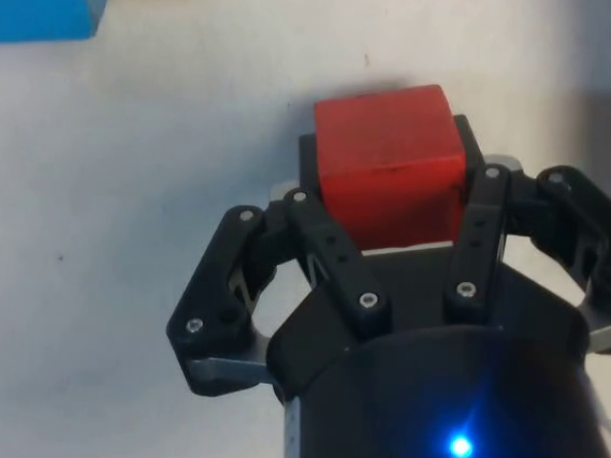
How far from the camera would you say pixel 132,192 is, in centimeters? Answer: 28.8 centimeters.
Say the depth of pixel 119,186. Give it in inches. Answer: 11.2 inches.
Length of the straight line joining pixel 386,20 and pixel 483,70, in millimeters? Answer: 47 millimeters.
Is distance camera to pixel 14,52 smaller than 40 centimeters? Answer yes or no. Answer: Yes.
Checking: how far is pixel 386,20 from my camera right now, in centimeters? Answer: 24.9 centimeters.
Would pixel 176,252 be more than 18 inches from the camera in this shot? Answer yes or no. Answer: No.
